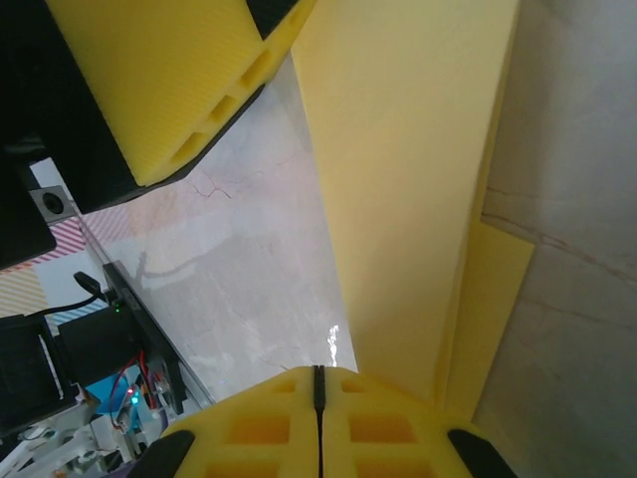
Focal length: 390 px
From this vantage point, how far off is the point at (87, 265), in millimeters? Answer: 628
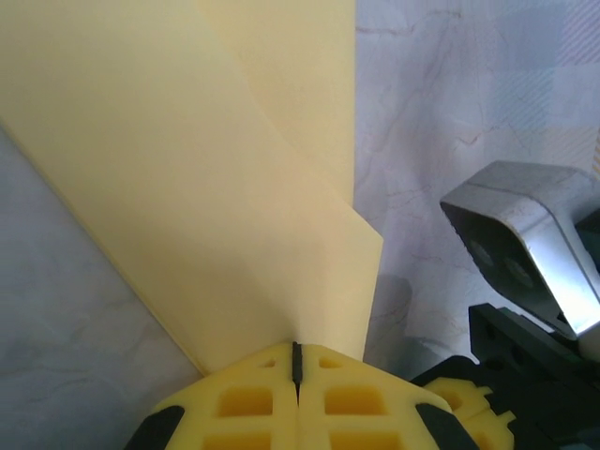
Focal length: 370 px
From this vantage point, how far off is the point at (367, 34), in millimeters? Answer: 97
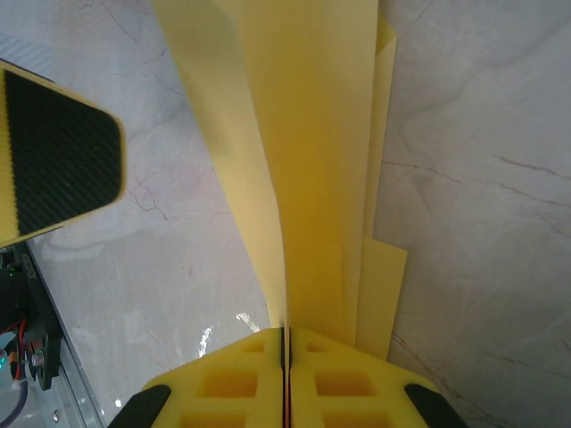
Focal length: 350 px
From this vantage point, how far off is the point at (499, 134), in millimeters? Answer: 61
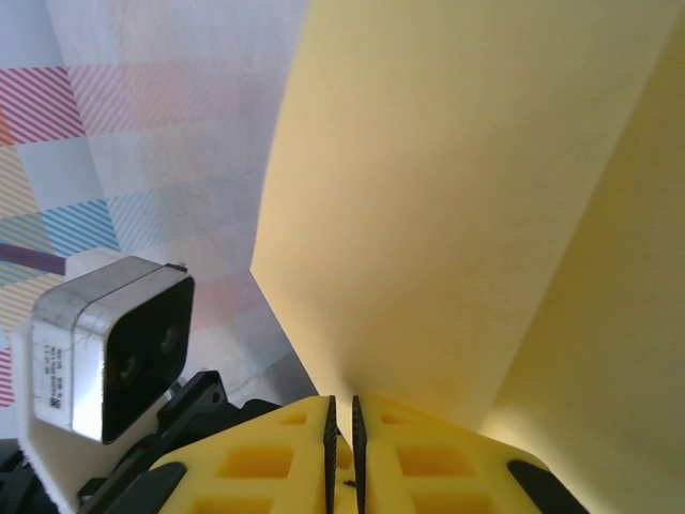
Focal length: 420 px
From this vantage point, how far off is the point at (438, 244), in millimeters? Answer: 91
